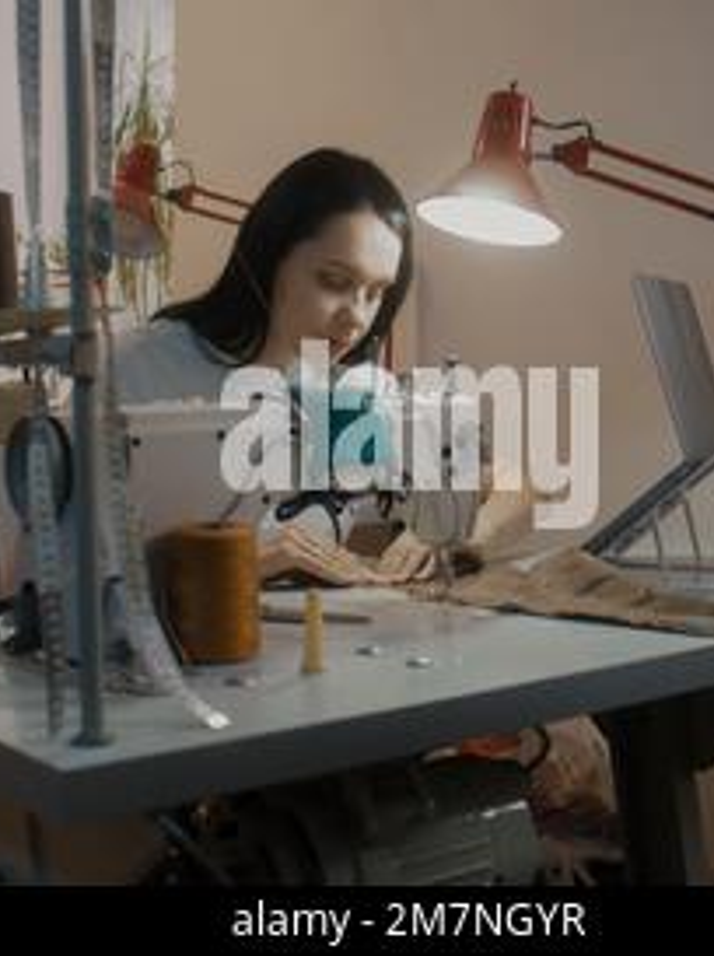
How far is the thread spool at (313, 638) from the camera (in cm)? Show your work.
Opposite edges: (316, 591), (312, 675)
Actual size ≈ 6.8 cm
Size in the image = √((316 - 312)² + (675 - 591)²) = 84 px
Focal length ≈ 1340 px
Distance = focal length · actual size / size in the image = 1340 · 6.8 / 84 = 108.5 cm
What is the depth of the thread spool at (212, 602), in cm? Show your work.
Opposite edges: (208, 521), (208, 666)
Actual size ≈ 11.8 cm
Size in the image = 666 - 521 = 145 px
Distance = focal length · actual size / size in the image = 1340 · 11.8 / 145 = 109.0 cm
